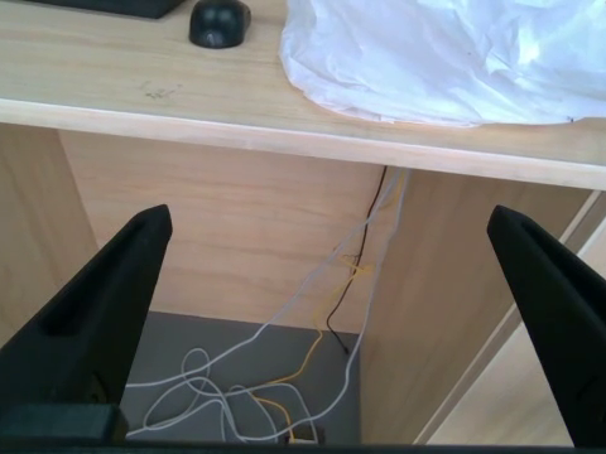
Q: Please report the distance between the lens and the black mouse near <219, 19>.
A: 373 mm.
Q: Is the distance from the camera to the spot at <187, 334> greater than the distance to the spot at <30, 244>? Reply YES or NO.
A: YES.
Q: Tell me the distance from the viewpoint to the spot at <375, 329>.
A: 1002 mm.
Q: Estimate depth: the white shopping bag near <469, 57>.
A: 257 mm.
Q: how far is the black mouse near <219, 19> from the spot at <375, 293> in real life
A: 787 mm.
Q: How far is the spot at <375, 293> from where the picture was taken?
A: 1033 mm.
